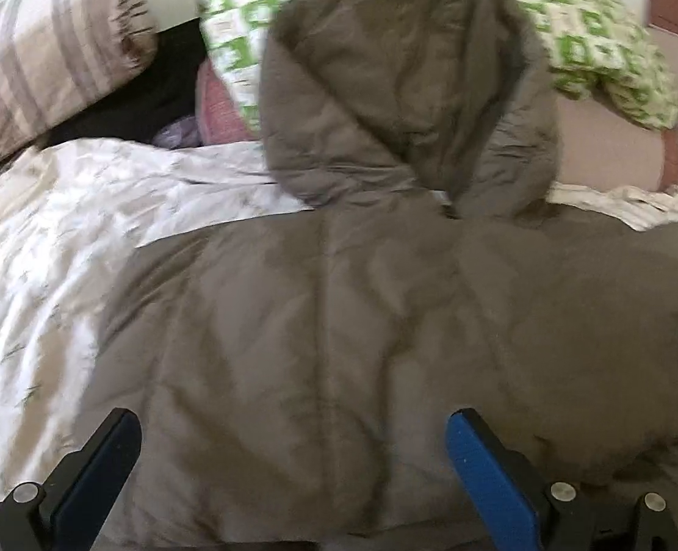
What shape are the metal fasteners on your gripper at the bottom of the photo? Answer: They are round.
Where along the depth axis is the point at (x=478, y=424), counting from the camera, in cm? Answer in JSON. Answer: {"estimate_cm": 9.5}
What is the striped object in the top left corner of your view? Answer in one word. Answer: Pillow
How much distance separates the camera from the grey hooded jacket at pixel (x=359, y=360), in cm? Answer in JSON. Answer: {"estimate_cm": 13.8}
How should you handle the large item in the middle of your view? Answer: Pinch the fabric and lift gently.
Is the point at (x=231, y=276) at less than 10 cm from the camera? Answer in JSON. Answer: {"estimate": false}
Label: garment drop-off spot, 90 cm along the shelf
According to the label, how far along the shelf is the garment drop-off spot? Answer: The garment drop-off spot is 90 cm along the shelf.
